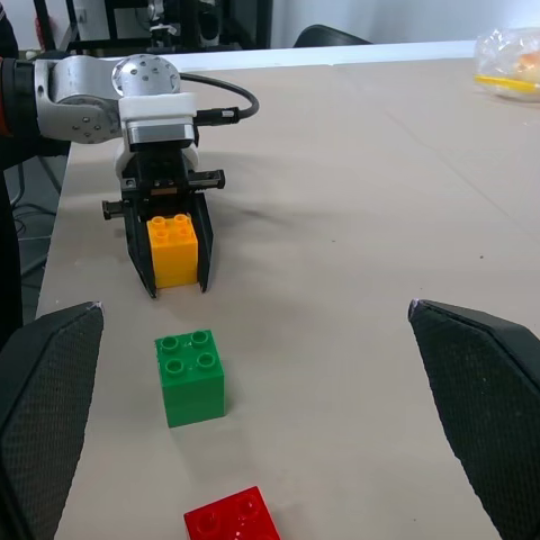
A laser rangefinder at the camera fires one pulse that strikes both the orange-yellow cube seen at [173, 242] and the red cube seen at [239, 516]. Does the reflection off the orange-yellow cube seen at [173, 242] come back later? yes
When the orange-yellow cube seen at [173, 242] is dragged toward the photo's centre, which side of it trails, right or left? left
If this picture were rotated 90 degrees clockwise, which of the red cube seen at [239, 516] or the green cube seen at [189, 360] would be further left? the red cube
Starting from the middle of the photo, should the arm slide right or left to touch the orange-yellow cube seen at [173, 242]? left
